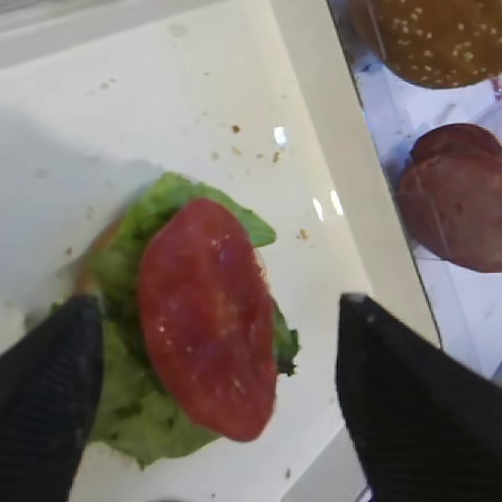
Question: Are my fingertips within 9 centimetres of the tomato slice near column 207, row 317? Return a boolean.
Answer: True

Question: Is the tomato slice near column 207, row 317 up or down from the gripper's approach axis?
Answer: Down

